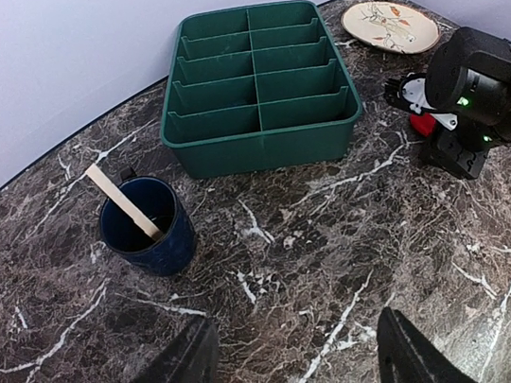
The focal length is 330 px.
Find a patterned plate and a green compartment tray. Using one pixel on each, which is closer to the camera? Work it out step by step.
Patterned plate: at (355, 24), depth: about 60.3 cm
Green compartment tray: at (271, 142), depth: about 36.4 cm
Compare the depths: 36.4 < 60.3
Answer: green compartment tray
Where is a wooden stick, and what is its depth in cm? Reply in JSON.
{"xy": [123, 201], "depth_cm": 30.7}
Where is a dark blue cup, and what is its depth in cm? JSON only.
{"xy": [167, 253], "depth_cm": 29.3}
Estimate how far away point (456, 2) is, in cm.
68.1
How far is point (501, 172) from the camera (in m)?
0.399
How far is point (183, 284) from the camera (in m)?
0.331
